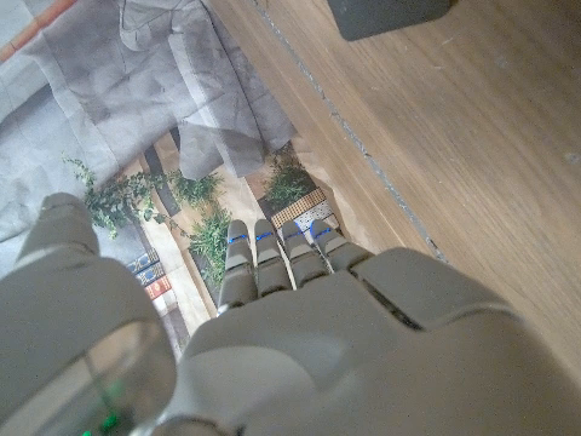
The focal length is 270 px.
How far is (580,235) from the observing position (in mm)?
139

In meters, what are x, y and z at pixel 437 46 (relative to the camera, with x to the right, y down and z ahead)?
(0.072, -0.078, 0.144)

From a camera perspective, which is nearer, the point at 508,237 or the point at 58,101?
the point at 508,237

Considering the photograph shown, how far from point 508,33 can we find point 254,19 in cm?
35.7

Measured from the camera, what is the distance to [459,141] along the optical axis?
0.560 feet

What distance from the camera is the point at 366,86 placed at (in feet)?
0.748

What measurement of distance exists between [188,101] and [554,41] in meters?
0.658

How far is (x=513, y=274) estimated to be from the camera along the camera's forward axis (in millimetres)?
204

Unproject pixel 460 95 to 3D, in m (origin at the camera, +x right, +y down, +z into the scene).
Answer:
(0.086, -0.058, 0.150)

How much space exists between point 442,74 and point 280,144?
0.460 metres

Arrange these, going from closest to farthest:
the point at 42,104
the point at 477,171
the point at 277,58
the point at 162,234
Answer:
1. the point at 477,171
2. the point at 277,58
3. the point at 162,234
4. the point at 42,104

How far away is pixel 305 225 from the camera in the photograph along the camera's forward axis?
0.567m

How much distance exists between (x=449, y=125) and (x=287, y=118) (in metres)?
0.465

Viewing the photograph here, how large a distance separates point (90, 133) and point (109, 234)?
25.0 centimetres

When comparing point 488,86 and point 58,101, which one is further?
point 58,101

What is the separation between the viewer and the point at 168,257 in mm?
578

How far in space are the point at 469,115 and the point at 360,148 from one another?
0.562 ft

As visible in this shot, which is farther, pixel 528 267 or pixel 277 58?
pixel 277 58

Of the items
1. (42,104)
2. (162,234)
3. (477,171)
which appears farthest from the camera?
(42,104)

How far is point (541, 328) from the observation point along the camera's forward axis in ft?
0.708

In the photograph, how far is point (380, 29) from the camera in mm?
160

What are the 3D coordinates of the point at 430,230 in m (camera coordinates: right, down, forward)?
(0.138, 0.012, 0.287)

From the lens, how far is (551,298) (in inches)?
7.30
